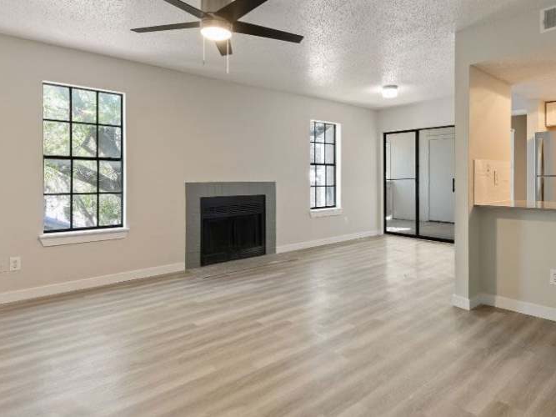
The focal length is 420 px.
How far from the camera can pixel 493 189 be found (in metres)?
4.07

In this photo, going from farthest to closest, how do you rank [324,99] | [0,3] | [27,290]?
[324,99] > [27,290] > [0,3]

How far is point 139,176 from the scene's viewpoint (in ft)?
15.6

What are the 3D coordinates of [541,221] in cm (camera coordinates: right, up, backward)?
(217, -11, -359)

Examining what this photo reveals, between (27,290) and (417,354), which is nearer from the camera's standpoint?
(417,354)

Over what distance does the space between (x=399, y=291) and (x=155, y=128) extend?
3.29 m

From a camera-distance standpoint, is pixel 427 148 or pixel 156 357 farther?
pixel 427 148

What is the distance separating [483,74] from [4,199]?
4574 millimetres

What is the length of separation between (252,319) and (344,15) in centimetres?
264

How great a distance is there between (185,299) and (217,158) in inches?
89.2

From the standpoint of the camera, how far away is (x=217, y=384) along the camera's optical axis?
2.31 meters

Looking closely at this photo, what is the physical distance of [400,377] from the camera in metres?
2.46

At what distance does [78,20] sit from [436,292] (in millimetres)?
4171

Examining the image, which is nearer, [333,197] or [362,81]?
[362,81]

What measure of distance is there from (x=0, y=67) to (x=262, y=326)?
3345 mm

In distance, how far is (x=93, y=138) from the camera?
4494 mm

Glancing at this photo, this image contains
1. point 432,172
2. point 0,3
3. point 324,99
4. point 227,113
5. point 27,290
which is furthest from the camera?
point 432,172

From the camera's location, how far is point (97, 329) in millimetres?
3138

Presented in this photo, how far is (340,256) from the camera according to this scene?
619 centimetres

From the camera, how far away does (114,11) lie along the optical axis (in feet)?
10.9

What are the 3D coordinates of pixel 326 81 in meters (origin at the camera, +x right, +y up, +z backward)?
(0.66, 1.77, -5.85)

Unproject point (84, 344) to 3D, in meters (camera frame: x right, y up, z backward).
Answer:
(-1.35, -0.95, -2.84)

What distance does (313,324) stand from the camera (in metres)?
3.33
